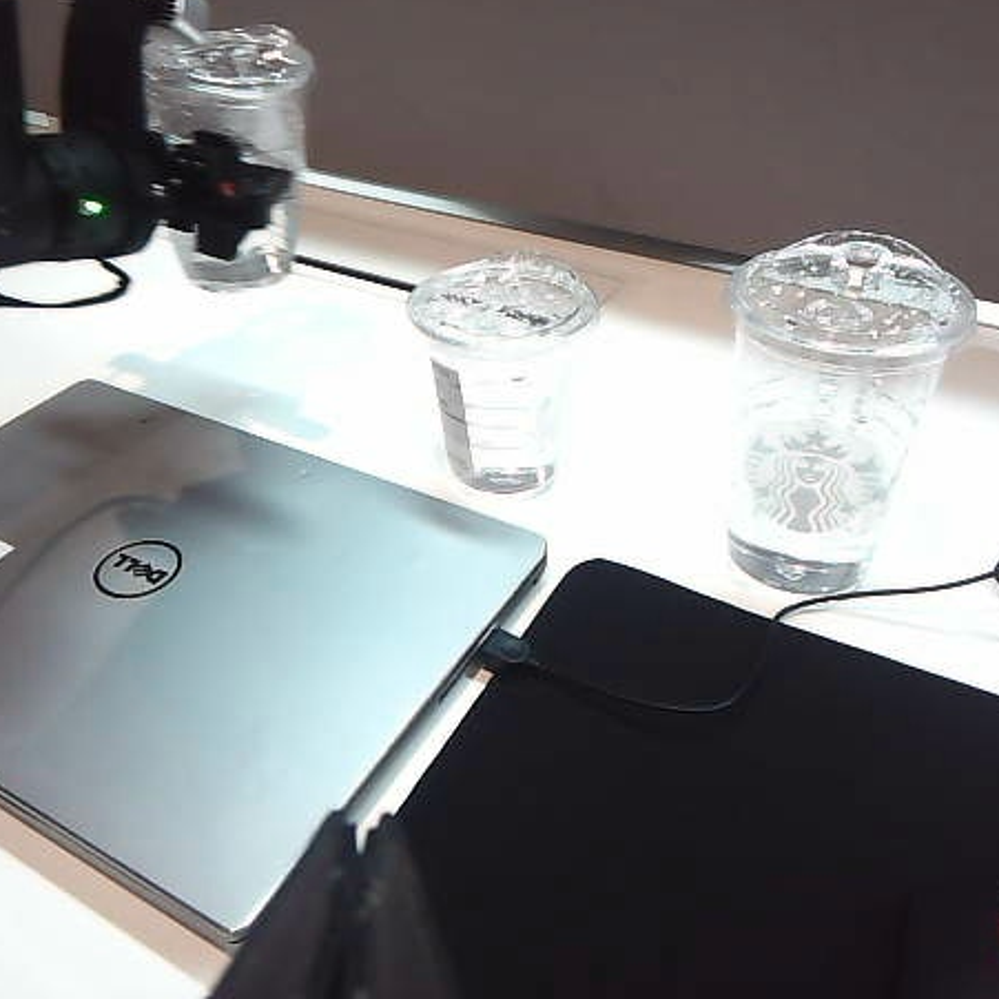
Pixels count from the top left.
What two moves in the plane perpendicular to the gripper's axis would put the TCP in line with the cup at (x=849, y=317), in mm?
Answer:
Right by 155 mm / down by 76 mm
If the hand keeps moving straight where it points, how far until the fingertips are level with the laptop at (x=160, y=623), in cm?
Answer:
Approx. 27.8 cm
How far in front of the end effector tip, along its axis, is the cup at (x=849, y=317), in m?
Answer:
Approx. 0.309 m
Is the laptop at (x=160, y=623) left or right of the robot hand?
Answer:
Left
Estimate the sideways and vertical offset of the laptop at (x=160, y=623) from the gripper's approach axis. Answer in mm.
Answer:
Left by 129 mm / down by 211 mm
